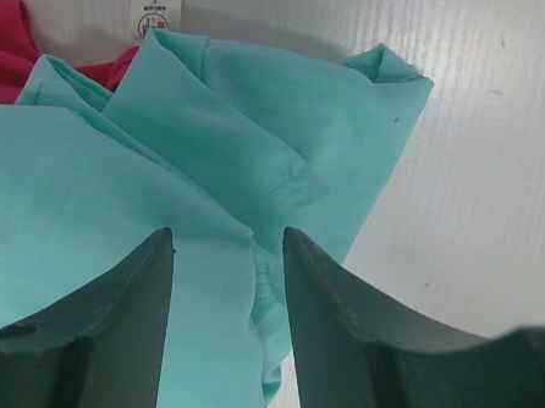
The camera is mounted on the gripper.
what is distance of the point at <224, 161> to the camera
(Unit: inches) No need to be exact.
The camera is 7 in from the point at <224, 161>.
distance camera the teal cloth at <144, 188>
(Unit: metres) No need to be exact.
It's 0.16 m away.
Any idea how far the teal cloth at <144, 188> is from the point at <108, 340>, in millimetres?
Around 95 mm, point to point.
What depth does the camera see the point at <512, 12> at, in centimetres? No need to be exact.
Approximately 22 cm.
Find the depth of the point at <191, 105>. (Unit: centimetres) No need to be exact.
I'd say 18 cm.
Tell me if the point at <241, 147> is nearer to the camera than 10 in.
Yes
